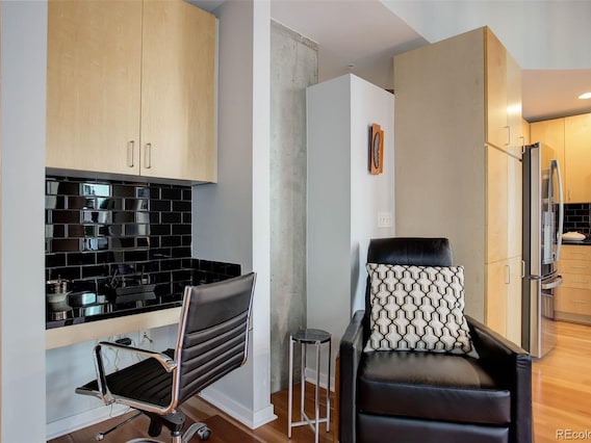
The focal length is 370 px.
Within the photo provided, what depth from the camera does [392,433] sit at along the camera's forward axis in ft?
5.25

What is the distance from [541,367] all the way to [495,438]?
1838 mm

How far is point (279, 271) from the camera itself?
2.59 meters

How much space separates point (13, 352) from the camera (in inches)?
50.4

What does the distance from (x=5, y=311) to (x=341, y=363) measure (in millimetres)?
1303

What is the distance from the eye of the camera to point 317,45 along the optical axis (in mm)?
2911

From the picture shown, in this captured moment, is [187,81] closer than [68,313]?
No

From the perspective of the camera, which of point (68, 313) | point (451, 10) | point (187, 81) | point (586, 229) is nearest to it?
point (68, 313)

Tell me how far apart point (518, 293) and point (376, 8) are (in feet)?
8.01

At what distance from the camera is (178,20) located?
2092 mm

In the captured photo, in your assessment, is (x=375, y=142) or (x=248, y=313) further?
(x=375, y=142)

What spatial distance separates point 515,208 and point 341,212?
1.53 meters

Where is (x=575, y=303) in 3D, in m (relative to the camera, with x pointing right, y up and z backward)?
(3.21, -0.94, -4.27)

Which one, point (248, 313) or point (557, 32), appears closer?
point (248, 313)

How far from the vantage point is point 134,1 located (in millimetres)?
1901

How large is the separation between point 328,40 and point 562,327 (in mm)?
3977

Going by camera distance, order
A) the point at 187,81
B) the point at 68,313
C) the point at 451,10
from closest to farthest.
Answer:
the point at 68,313 → the point at 187,81 → the point at 451,10

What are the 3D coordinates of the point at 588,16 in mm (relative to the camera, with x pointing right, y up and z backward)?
(2662, 1868, -3386)

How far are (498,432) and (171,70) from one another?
238cm

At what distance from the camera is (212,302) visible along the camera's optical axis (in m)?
1.43

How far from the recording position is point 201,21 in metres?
2.20

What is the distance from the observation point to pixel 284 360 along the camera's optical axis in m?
2.59

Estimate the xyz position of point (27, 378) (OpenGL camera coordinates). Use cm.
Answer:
(-97, -56, -131)
